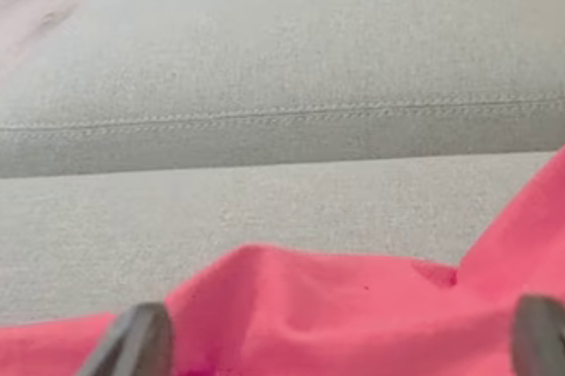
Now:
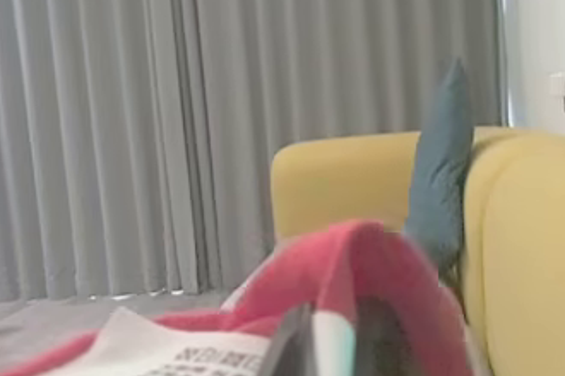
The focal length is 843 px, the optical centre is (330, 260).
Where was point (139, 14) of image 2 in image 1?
out of view
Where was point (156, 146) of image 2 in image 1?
out of view
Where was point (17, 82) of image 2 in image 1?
out of view
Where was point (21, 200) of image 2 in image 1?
out of view
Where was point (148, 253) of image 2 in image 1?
out of view
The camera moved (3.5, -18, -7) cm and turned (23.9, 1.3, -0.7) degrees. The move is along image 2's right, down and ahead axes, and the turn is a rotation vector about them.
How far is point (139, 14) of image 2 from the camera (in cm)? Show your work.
Same point in image 1: out of view, so can't triangulate
Estimated depth ≈ 386.3 cm
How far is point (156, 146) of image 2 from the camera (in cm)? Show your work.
Same point in image 1: out of view, so can't triangulate
Estimated depth ≈ 393.2 cm
